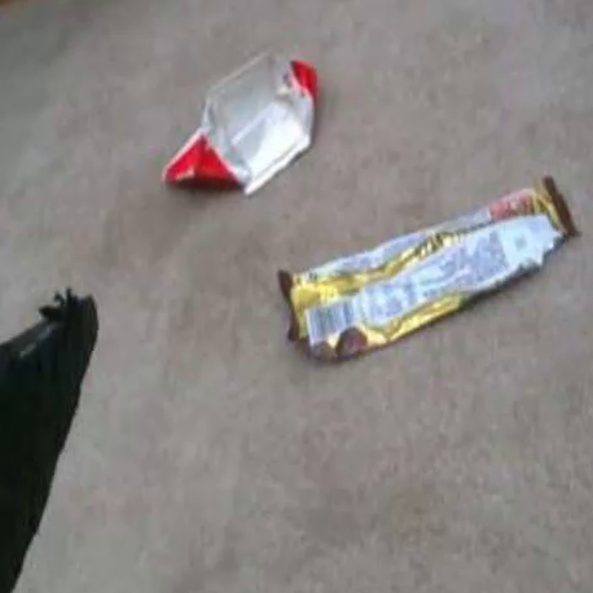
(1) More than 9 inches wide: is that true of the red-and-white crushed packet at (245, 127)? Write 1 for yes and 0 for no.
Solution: 0
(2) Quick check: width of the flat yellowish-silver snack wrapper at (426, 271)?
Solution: 2.6 inches
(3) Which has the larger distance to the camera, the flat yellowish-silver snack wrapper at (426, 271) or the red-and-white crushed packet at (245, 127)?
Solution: the red-and-white crushed packet
